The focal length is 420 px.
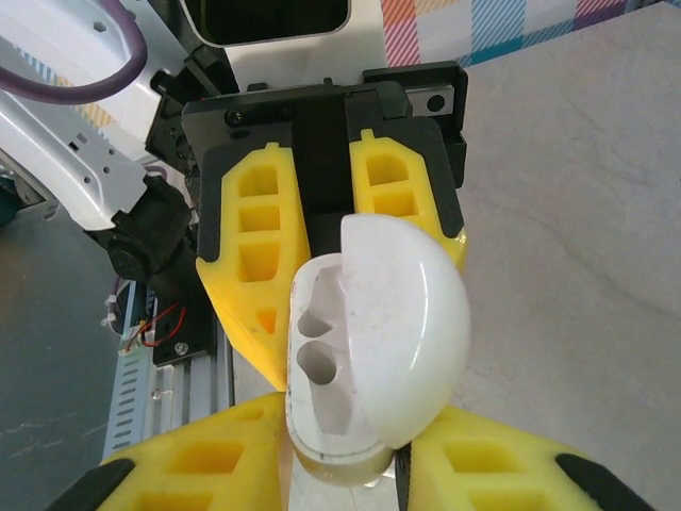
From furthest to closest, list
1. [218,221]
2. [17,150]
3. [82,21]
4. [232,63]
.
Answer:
1. [17,150]
2. [82,21]
3. [232,63]
4. [218,221]

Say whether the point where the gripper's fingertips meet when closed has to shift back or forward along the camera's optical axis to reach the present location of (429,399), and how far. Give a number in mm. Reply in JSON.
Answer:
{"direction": "back", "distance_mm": 27}

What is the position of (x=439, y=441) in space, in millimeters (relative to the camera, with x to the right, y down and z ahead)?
(17, 30, 68)

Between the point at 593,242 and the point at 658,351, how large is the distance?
0.12 meters

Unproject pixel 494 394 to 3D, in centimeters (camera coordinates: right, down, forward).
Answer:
(13.1, 11.3, 34.4)

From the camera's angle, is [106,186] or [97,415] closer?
[106,186]

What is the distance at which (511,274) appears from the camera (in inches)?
16.06

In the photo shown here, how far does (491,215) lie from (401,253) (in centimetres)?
41.9

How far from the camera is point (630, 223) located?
40.9 centimetres

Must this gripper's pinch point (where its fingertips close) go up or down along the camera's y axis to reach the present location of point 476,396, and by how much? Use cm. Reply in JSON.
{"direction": "down", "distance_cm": 8.1}

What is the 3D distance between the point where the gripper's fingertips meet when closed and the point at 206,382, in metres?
0.36

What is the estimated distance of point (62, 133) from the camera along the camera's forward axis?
0.32 metres

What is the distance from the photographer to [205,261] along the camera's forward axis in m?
0.10

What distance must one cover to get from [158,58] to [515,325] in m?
0.34

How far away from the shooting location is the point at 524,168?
1.599 feet

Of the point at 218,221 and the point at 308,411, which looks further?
the point at 218,221

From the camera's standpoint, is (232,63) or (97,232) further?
(97,232)

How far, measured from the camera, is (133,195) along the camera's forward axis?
368 mm

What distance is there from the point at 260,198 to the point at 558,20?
783 mm

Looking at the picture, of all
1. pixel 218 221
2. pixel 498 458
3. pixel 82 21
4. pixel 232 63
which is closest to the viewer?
pixel 498 458

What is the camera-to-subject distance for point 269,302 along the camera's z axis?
0.307ft

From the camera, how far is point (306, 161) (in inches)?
5.49

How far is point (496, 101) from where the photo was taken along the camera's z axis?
0.57 metres

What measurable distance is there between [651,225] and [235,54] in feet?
1.42

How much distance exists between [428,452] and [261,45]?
127 millimetres

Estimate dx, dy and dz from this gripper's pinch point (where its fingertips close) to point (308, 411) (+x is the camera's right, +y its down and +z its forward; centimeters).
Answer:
(-0.6, -0.8, -2.1)

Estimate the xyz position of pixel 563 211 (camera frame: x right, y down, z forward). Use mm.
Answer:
(240, -48, 437)
